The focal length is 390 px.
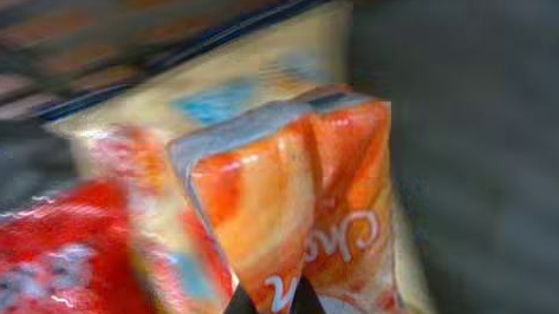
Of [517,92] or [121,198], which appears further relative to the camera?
[517,92]

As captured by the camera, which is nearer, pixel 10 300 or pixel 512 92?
pixel 10 300

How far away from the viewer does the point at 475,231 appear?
0.184 metres

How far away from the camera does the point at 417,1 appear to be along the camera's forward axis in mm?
191

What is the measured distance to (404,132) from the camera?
186mm

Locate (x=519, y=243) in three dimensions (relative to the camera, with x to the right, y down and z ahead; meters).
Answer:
(0.117, 0.042, 0.184)

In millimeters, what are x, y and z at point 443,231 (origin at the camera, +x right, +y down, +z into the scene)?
(79, 36, 184)

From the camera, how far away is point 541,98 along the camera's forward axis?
0.192m

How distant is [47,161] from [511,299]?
0.730ft

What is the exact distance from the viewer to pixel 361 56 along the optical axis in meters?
0.186

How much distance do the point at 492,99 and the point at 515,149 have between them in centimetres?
2.7

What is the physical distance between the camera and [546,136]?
0.190 metres

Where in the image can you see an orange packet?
(313, 188)

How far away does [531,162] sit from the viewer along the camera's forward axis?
7.40 inches

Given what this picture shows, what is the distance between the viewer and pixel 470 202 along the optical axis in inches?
7.27

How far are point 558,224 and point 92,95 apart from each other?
22.5 cm

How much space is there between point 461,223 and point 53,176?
0.187m
